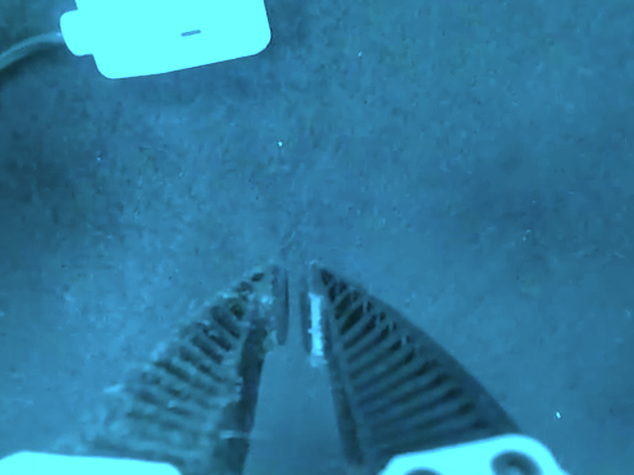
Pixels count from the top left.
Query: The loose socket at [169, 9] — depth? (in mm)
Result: It's roughly 158 mm from the lens.
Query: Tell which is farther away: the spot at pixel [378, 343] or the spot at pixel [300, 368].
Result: Farther: the spot at pixel [300, 368]
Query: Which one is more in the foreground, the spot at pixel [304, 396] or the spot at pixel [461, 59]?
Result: The spot at pixel [461, 59] is closer to the camera.
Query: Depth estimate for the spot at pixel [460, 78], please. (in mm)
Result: About 185 mm.
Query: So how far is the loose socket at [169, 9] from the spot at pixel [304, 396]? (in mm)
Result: Roughly 142 mm.
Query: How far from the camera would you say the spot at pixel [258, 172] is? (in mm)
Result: Somewhere near 192 mm.
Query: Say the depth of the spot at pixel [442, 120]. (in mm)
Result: 190 mm from the camera.
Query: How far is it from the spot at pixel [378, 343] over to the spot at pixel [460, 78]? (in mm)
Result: They're about 113 mm apart.
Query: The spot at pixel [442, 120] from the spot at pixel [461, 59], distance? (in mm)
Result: That's roughly 20 mm.
